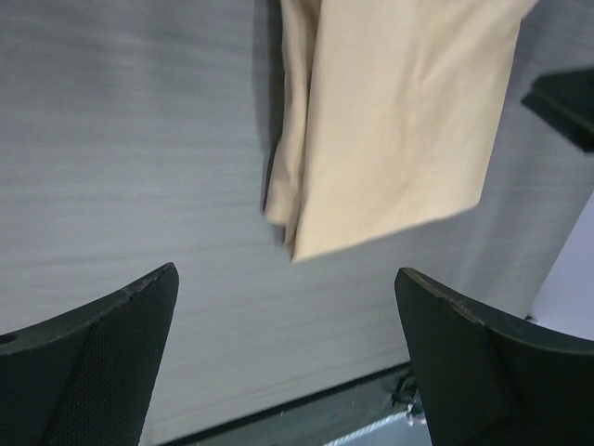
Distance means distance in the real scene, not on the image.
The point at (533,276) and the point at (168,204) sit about 675 millimetres from each other.
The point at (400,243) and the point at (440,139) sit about 134 millimetres from each other.
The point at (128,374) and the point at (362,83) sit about 251 millimetres from each other.
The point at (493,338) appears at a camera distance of 78 millimetres.
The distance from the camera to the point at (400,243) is 427 millimetres.
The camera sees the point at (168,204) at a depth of 270 millimetres.
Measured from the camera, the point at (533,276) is 669 millimetres away.
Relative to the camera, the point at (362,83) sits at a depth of 277 millimetres.
